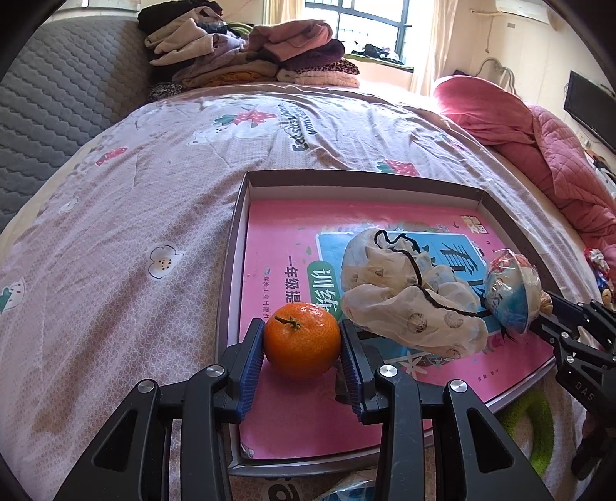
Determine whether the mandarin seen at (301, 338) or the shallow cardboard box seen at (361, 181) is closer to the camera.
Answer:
mandarin
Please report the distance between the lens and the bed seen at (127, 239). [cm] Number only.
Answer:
17.3
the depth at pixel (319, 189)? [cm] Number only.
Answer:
22.5
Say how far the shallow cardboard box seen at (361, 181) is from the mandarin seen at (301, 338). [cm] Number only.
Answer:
18.4
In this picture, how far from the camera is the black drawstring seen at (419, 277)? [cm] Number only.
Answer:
10.9
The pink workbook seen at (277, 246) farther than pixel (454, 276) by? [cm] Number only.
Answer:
6.0
